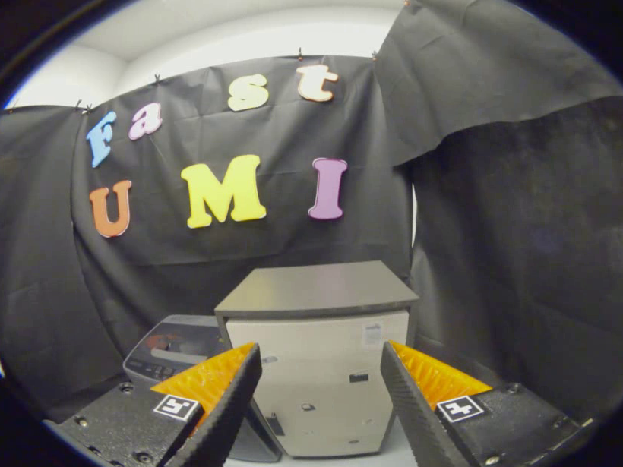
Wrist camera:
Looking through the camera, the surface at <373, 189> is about 100 centimeters away.
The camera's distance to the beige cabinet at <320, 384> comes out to 41 centimeters.
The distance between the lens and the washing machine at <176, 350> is 57 centimeters.
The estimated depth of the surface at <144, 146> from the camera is 93 centimeters.
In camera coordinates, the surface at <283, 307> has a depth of 41 centimeters.
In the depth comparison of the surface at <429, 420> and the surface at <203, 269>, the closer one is the surface at <429, 420>.
